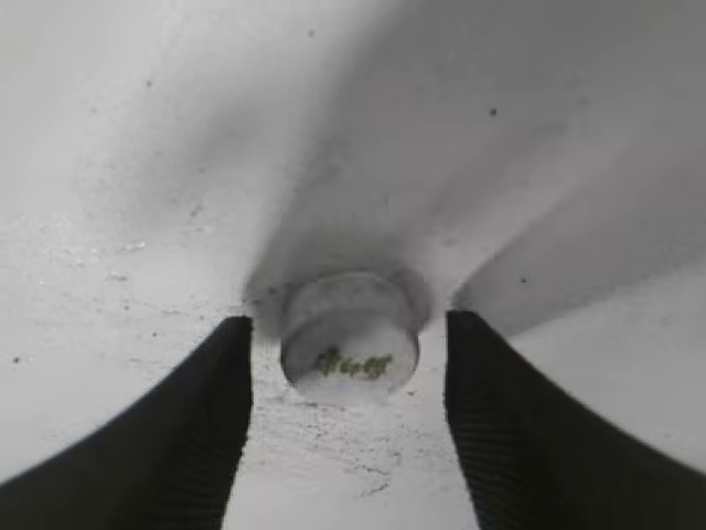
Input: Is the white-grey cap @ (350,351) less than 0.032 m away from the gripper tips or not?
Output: yep
